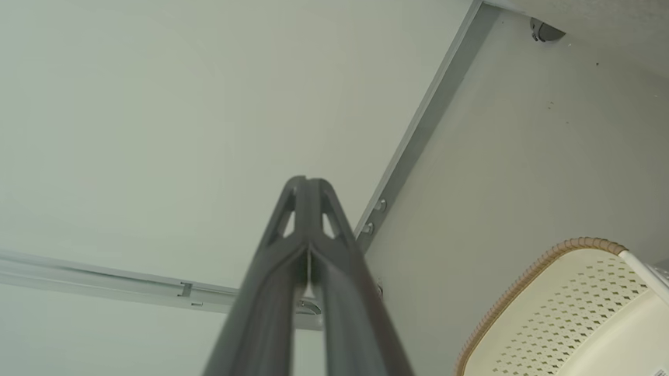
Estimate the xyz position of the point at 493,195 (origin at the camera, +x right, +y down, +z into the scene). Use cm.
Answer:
(29.2, 1.3, 73.9)

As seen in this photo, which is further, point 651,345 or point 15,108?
point 15,108

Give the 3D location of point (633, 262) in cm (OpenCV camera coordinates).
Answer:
(25.2, 6.3, 34.5)

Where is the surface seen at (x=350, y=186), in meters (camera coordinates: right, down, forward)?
(0.040, -0.005, 0.988)

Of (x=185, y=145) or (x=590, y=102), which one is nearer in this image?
(x=590, y=102)

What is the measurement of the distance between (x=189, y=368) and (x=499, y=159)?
804 millimetres

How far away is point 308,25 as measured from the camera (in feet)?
2.44

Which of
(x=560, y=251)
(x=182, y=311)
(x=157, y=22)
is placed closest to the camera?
(x=560, y=251)

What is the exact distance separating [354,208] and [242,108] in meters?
0.41

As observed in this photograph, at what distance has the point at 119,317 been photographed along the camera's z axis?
0.87 metres

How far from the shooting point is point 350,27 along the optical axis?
0.76 metres

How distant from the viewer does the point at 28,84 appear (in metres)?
0.71

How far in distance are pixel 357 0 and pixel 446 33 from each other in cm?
20.6

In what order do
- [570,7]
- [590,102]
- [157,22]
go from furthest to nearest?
1. [157,22]
2. [590,102]
3. [570,7]

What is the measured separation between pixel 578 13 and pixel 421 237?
67.4cm

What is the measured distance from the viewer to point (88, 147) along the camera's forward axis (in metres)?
0.81

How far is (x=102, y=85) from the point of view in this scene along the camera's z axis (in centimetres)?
73.6

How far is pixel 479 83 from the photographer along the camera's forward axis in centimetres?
83.2

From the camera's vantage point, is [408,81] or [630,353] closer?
[630,353]

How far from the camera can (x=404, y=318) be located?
911 millimetres

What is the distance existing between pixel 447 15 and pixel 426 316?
24.84 inches

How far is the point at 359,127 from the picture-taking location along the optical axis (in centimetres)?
89.6

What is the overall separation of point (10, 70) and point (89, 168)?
0.26m
